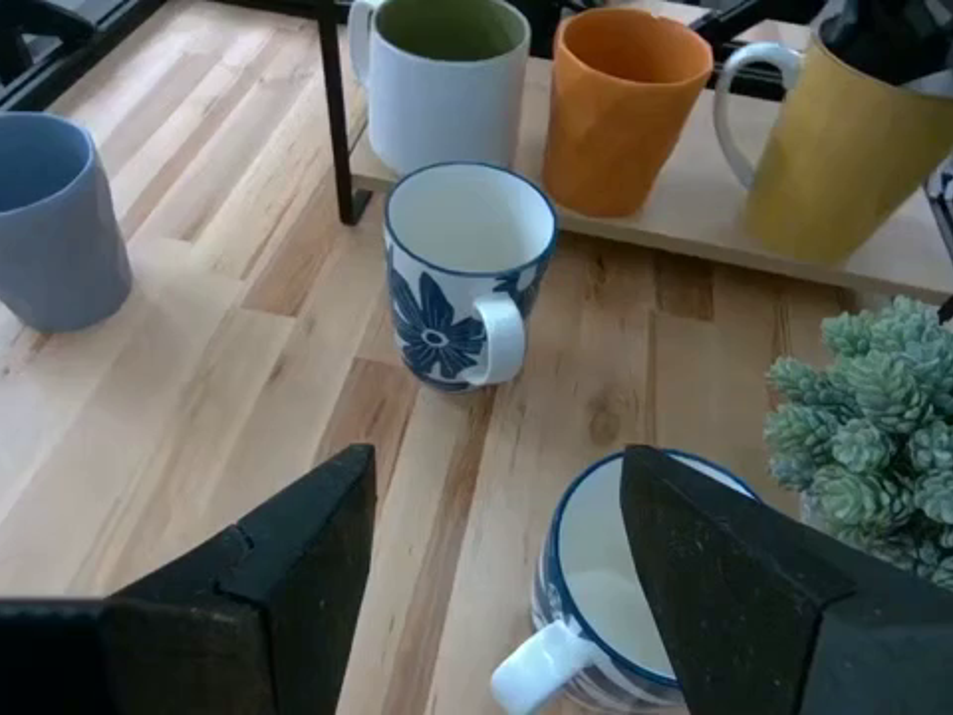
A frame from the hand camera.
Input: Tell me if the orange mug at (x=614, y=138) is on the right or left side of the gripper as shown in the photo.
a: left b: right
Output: b
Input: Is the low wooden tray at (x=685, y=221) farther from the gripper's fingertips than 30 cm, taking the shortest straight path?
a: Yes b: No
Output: a
